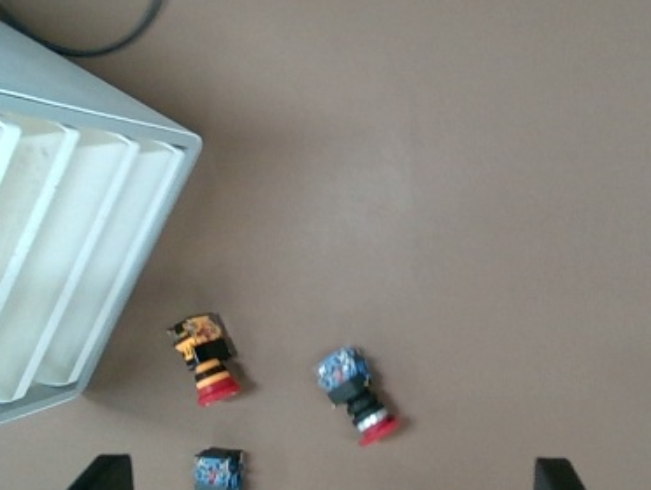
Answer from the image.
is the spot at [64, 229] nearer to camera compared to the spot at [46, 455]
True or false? True
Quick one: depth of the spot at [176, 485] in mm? 650mm
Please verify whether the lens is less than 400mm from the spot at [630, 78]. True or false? False
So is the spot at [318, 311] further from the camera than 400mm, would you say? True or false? True
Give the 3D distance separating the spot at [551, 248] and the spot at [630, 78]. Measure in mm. 141mm
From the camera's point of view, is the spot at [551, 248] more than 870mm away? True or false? False
